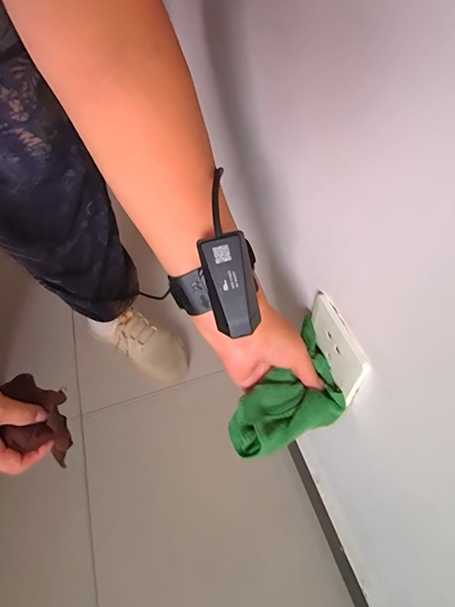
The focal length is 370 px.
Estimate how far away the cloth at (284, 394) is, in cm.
35.8
